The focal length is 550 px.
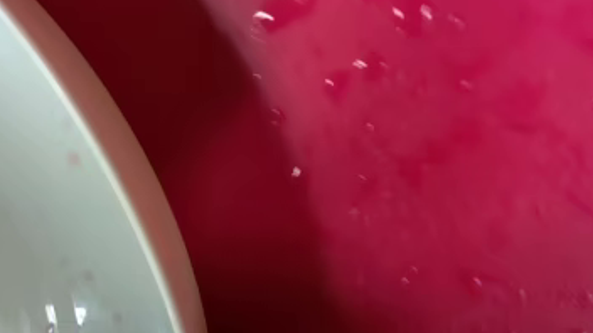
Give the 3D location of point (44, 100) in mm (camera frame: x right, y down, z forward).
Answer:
(-41, -11, 84)

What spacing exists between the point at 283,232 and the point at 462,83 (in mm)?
32

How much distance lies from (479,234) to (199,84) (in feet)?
0.142

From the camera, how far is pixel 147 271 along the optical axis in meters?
0.089

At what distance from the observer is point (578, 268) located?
7.4cm

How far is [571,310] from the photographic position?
0.076 m

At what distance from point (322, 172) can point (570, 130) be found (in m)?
0.030

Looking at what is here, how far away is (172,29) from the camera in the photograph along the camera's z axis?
0.255 ft

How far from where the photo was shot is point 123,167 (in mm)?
82

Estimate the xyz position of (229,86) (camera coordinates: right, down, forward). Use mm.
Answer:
(-10, -12, 78)

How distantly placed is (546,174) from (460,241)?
0.044ft

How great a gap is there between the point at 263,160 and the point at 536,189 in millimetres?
35

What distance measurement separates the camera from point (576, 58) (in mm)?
67

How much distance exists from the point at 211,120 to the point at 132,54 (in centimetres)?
1.6

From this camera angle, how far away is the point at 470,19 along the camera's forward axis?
68mm

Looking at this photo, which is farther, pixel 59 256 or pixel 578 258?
pixel 59 256

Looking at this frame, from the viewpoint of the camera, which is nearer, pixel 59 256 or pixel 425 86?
pixel 425 86

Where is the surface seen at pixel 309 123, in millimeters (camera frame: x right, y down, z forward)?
(1, -6, 77)

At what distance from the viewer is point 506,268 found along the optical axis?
7.7 cm

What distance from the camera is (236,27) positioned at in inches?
2.98
